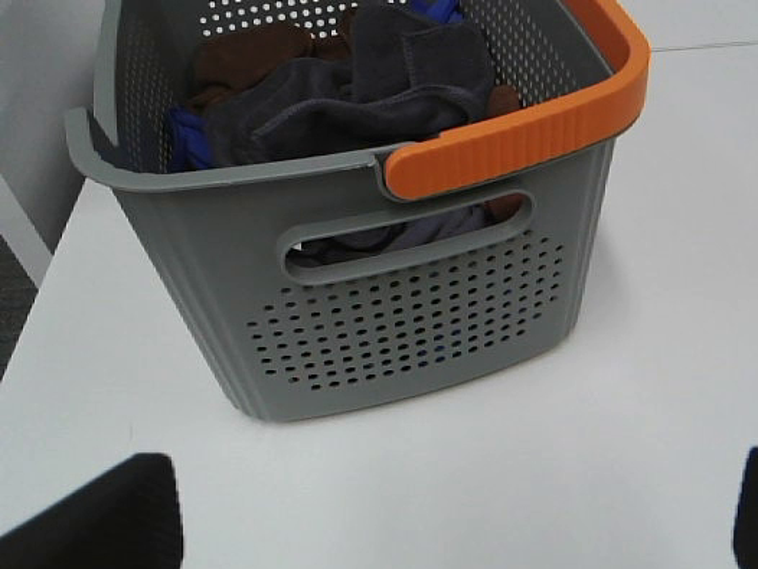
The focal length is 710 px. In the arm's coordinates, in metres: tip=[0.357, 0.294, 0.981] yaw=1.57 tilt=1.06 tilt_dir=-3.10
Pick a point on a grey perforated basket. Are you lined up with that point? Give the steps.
Grey perforated basket: pixel (420, 339)
Where the gripper would land if lowered vertically: below the image
Gap right in the image ≈ -0.029 m
Gap up in the image ≈ 0.187 m
Image right, in the arm's axes = (cos(yaw), sin(yaw)) = (cos(1.57), sin(1.57)) = (0.001, 1.000)
Image up, in the arm's axes = (-sin(yaw), cos(yaw)) = (-1.000, 0.001)
Move = gap right * image right + gap up * image up = -0.029 * (0.001, 1.000) + 0.187 * (-1.000, 0.001) = (-0.187, -0.029) m
Target = tip + move = (0.357, 0.294) + (-0.187, -0.029) = (0.170, 0.265) m
Distance to move = sqrt((-0.187)^2 + (-0.029)^2) = 0.189 m
Lined up (within 0.02 m)? 0.189 >= 0.02, so no
